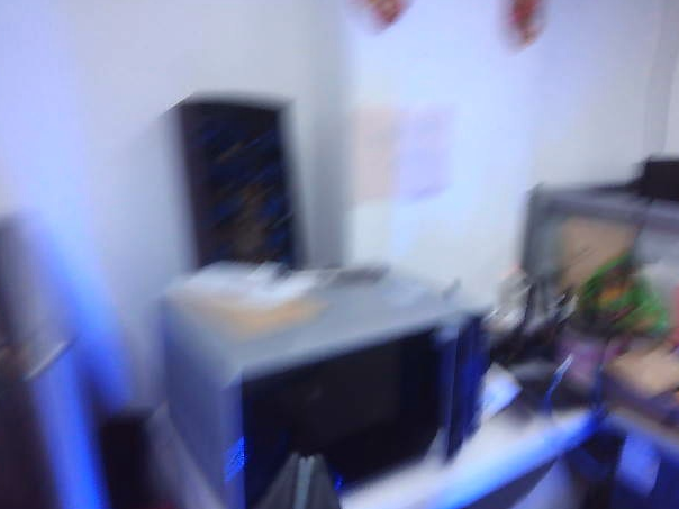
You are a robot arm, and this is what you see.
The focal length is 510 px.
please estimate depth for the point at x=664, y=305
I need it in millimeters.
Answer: 1192 mm
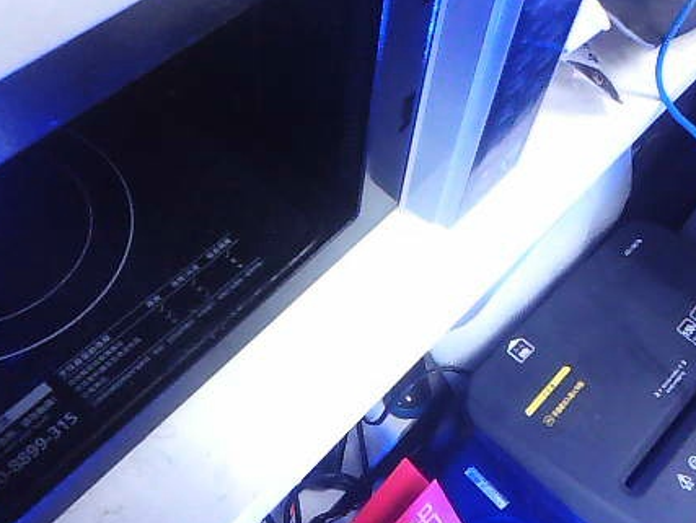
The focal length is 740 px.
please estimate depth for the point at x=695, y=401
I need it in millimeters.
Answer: 699 mm
